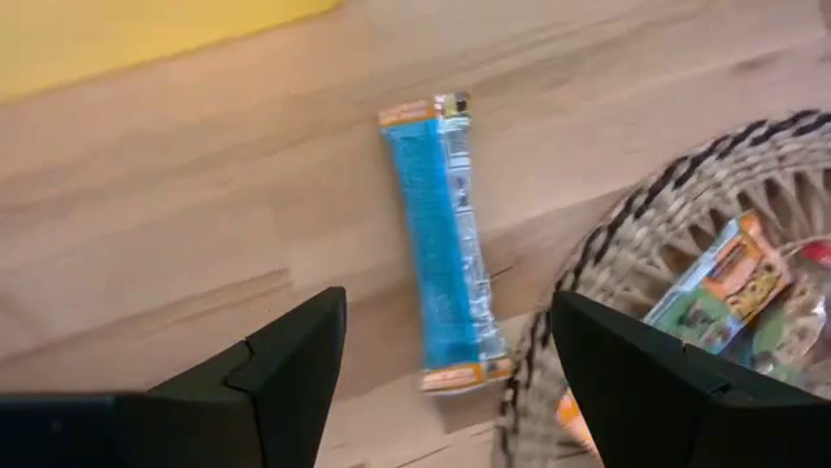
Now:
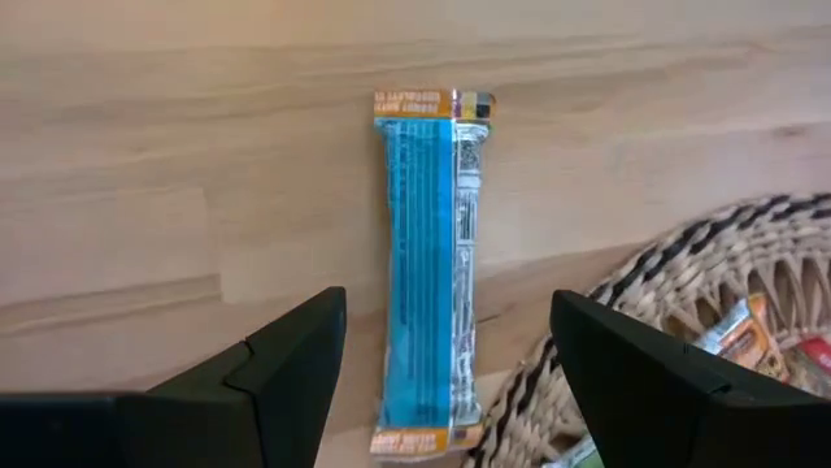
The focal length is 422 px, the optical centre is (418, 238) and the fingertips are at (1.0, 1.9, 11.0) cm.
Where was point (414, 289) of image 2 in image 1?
[432, 252]
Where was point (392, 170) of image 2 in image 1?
[400, 165]
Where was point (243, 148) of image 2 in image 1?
[294, 170]
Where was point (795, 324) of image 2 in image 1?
[799, 235]
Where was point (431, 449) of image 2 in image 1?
[472, 381]
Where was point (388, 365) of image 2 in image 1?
[424, 316]
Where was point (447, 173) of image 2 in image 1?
[440, 159]
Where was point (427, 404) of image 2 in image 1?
[460, 344]
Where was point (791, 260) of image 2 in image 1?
[779, 177]
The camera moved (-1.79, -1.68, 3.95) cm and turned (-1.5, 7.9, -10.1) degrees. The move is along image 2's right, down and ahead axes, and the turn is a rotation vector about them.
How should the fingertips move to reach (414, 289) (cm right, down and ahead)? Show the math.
Same point in image 1: (432, 252)
Lens distortion: small
Corrected for the turn = (432, 252) rotated by (1.5, -7.9, 10.1) degrees = (372, 238)
Parallax in y = 238 - 289 = -51 px
Pixels from centre = 238 - 238 = 0 px
Depth = (focal length × move down - pixels from centre × move ahead) / parallax = (422 × (-1.68) - 0 × 3.95) / (-51) = (-708.96 - 0) / (-51) = -708.96 / (-51) = 13.9 cm
Right of the camera = (x - centre x) × depth / focal length = (414 - 418) × 13.9 / 422 = -0.1 cm
Down from the camera = (y - centre y) × depth / focal length = (289 - 238) × 13.9 / 422 = 1.7 cm
Offset = (right, down, depth) - fingertips = (-0.1, 1.7, 13.9) - (1.0, 1.9, 11.0) = (-1.1, -0.2, 2.9) cm
Between the fingers? no
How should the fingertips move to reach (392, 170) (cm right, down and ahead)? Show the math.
Same point in image 1: (400, 165)
Lens distortion: small
Corrected for the turn = (400, 165) rotated by (1.5, -7.9, 10.1) degrees = (355, 145)
Parallax in x = 355 - 392 = -37 px
Pixels from centre = 355 - 418 = -63 px
Depth = (focal length × move right - pixels from centre × move ahead) / parallax = (422 × (-1.79) - (-63) × 3.95) / (-37) = (-755.38 - (-248.85)) / (-37) = -506.53 / (-37) = 13.7 cm
Right of the camera = (x - centre x) × depth / focal length = (392 - 418) × 13.7 / 422 = -0.8 cm
Down from the camera = (y - centre y) × depth / focal length = (170 - 238) × 13.7 / 422 = -2.2 cm
Offset = (right, down, depth) - fingertips = (-0.8, -2.2, 13.7) - (1.0, 1.9, 11.0) = (-1.8, -4.1, 2.7) cm
Between the fingers? no
